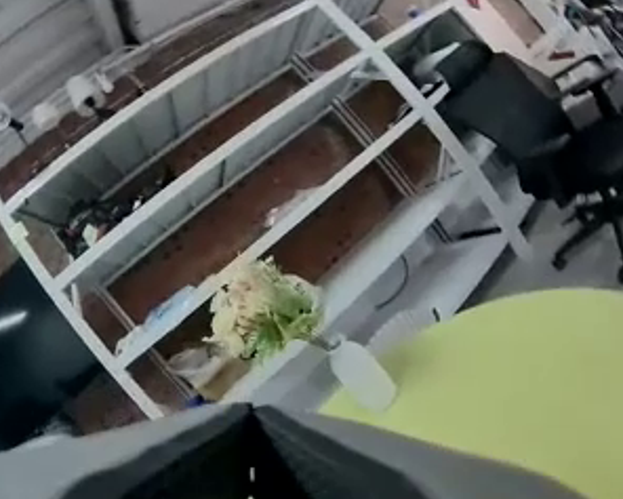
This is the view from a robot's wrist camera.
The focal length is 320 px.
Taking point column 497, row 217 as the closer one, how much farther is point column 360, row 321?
1.2 ft

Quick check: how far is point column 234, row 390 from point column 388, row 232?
4.1 ft

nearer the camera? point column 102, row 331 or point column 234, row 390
point column 234, row 390

